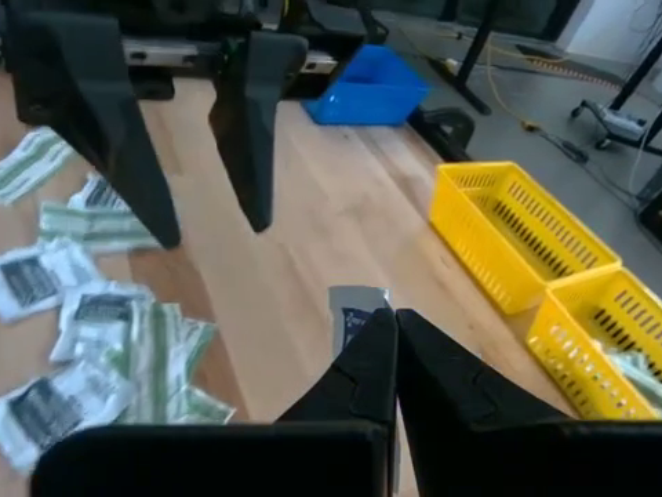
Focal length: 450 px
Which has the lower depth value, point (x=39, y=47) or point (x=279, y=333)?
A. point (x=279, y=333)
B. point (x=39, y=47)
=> B. point (x=39, y=47)
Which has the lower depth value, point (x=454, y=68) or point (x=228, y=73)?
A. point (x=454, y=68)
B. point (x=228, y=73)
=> B. point (x=228, y=73)
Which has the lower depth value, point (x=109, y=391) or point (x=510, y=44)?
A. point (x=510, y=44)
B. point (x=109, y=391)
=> B. point (x=109, y=391)
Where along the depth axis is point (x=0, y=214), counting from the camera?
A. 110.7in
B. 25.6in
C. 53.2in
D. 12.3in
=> D. 12.3in
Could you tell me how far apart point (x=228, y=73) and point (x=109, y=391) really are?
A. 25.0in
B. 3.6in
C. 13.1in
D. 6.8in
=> D. 6.8in
